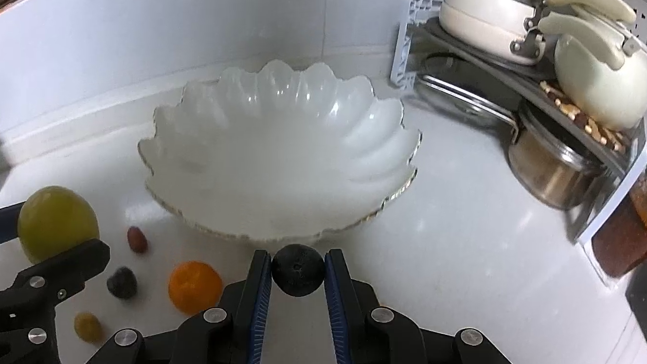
Which is closest to the camera between the wide white scalloped bowl at column 278, row 153 and the small dark round fruit at column 296, row 265? -> the small dark round fruit
What would you say the width of the small dark round fruit at column 296, row 265 is? [mm] -> 22 mm
